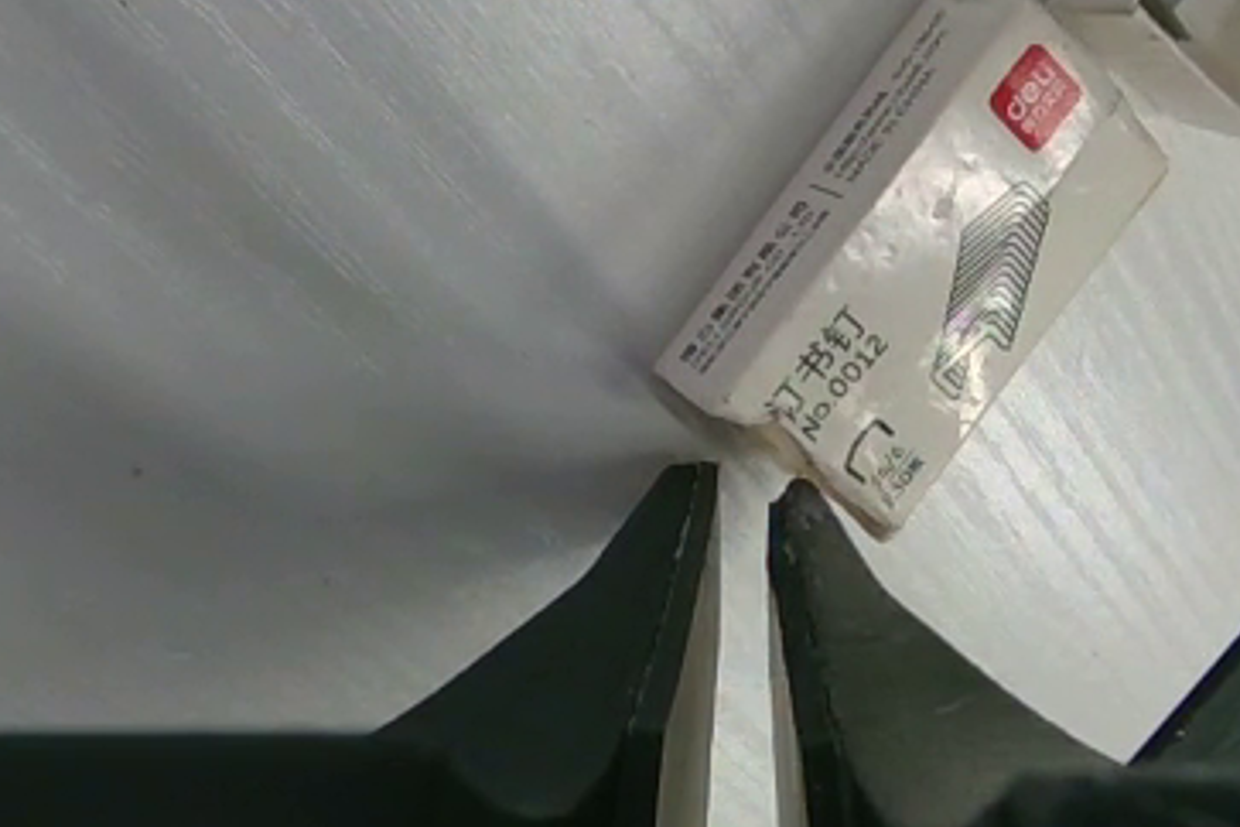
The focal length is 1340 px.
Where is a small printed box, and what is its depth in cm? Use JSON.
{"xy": [988, 165], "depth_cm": 13.7}
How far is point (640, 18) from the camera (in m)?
0.130
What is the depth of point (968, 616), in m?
0.183
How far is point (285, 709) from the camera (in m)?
0.135
